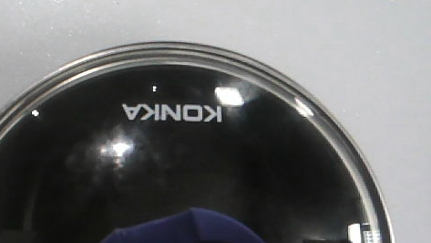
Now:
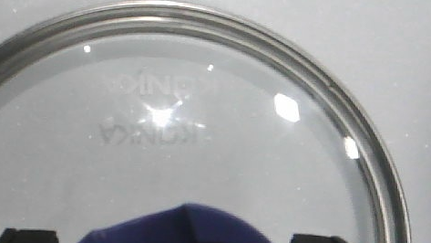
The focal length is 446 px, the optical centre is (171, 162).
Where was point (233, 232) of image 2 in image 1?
on the gripper
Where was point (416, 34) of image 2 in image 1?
out of view
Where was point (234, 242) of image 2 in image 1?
on the gripper
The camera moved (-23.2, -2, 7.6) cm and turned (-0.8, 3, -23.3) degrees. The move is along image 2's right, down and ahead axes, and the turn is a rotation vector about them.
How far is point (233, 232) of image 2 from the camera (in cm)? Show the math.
Match in image 1: it moves with the camera, so can't triangulate
Depth ≈ 8.9 cm
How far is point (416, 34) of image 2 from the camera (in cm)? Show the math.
Match in image 1: out of view, so can't triangulate
Depth ≈ 16.8 cm
